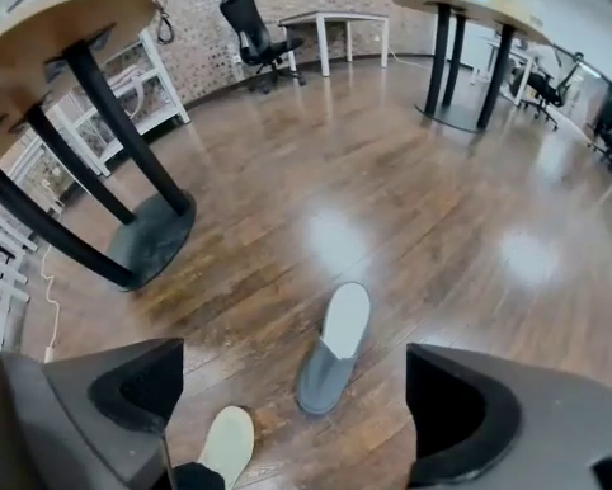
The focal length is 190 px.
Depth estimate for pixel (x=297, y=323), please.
502 mm
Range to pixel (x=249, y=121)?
1269 mm
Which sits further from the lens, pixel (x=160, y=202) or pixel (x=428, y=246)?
pixel (x=160, y=202)
